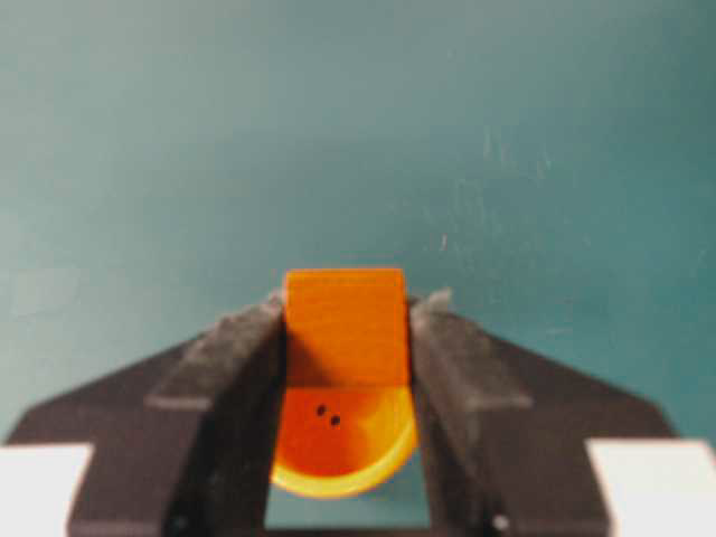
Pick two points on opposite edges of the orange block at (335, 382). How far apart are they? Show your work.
Real size ≈ 2.3 cm
Edge pixels: (286, 382), (408, 382)
Size in the image = 408 − 286 = 122 px
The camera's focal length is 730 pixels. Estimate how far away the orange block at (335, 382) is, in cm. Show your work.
Distance from the camera = focal length × real size / size in the image = 730 × 2.3 / 122 = 13.8 cm
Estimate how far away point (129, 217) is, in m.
0.276
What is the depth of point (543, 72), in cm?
29.3
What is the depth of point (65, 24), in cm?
29.8
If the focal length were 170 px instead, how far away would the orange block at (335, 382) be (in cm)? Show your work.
Distance from the camera = focal length × real size / size in the image = 170 × 2.3 / 122 = 3.2 cm
